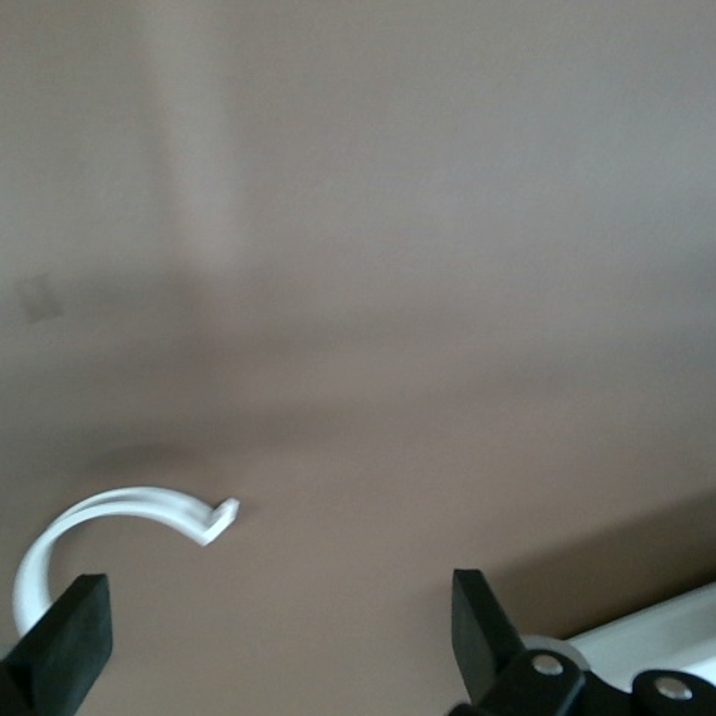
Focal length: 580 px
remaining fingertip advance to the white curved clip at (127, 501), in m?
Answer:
0.241 m along the approach axis.
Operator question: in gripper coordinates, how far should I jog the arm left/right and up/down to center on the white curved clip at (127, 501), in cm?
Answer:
It's 12.7 cm left and 5.7 cm down.
